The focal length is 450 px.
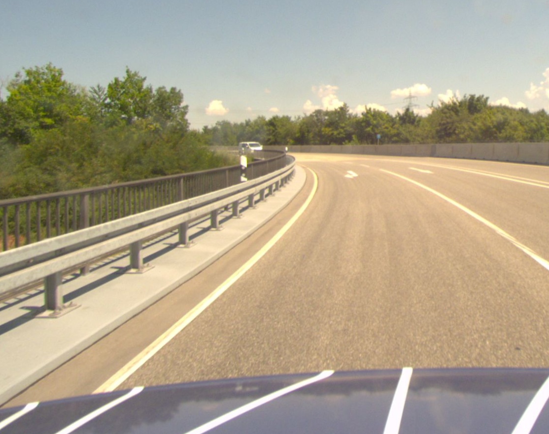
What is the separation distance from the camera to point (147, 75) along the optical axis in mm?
60973

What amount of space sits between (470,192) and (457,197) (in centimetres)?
106

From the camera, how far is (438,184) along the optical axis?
15708mm

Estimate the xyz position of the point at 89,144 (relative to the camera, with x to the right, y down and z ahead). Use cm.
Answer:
(-1710, -754, 5097)

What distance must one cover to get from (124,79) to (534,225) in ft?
190

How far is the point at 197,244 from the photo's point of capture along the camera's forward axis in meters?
8.24

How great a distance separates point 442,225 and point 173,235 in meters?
4.81

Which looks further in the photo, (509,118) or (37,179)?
(37,179)

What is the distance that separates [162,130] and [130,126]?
3.24 m

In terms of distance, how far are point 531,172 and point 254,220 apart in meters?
13.8

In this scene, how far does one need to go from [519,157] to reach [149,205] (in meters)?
22.9

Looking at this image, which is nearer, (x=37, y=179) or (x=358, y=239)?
(x=358, y=239)

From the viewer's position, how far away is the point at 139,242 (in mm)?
6132

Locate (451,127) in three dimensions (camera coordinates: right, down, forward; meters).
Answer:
(20.15, -9.78, 47.66)

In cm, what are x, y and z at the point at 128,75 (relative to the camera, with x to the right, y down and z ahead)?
(-1665, -1743, 6000)

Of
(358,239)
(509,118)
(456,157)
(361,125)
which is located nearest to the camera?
(358,239)

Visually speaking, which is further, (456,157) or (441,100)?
(441,100)

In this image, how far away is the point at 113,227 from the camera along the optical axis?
6.66 meters

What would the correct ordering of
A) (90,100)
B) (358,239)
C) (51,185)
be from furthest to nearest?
(90,100) → (51,185) → (358,239)

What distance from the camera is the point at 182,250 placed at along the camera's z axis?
24.4ft

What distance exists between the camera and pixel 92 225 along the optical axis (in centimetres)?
623

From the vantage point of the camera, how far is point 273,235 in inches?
361

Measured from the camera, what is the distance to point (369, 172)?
24094 mm
